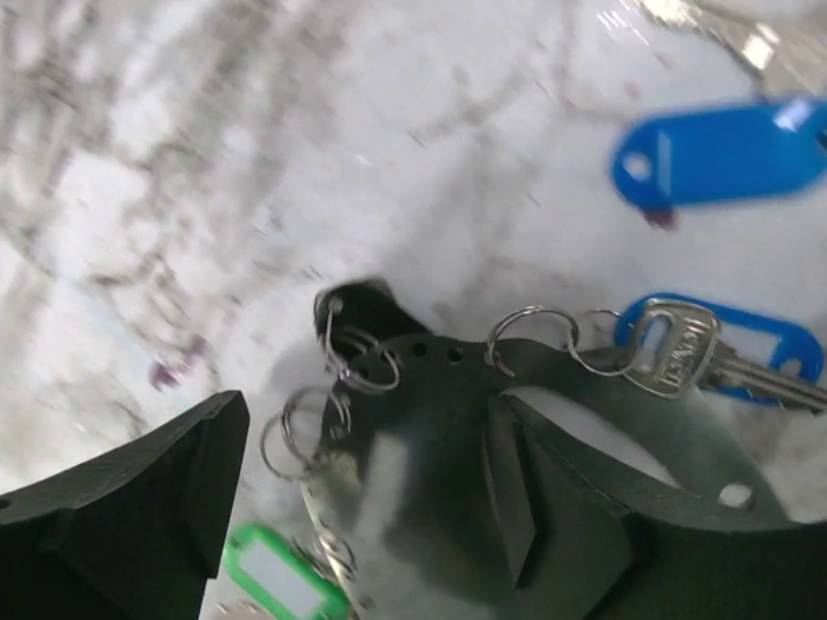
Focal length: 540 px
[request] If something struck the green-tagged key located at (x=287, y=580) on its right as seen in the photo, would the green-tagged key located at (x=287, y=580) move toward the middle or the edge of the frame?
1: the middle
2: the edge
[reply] 2
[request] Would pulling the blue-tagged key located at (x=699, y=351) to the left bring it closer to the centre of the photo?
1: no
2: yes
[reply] 2
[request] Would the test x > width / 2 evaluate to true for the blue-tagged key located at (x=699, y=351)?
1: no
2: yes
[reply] 2
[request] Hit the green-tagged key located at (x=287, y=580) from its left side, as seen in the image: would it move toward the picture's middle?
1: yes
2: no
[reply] 1
